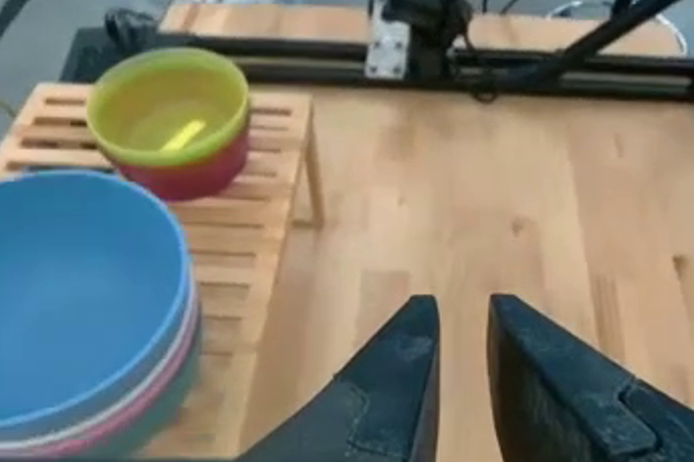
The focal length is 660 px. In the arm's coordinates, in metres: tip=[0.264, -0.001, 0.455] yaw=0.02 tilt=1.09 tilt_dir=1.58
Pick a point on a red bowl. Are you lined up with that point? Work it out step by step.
Red bowl: pixel (204, 170)
Where the gripper would land, going straight down: below the image
Offset right in the image ~ -0.159 m
Offset up in the image ~ 0.283 m
Image right, in the arm's axes = (cos(yaw), sin(yaw)) = (cos(0.02), sin(0.02)) = (1.000, 0.020)
Image up, in the arm's axes = (-sin(yaw), cos(yaw)) = (-0.020, 1.000)
Move = offset right * image right + offset up * image up = -0.159 * (1.000, 0.020) + 0.283 * (-0.020, 1.000) = (-0.165, 0.280) m
Target = tip + move = (0.264, -0.001) + (-0.165, 0.280) = (0.099, 0.279) m
Length of the move = sqrt((-0.165)**2 + 0.280**2) = 0.325 m
Lined up (within 0.02 m)? 0.325 >= 0.02, so no
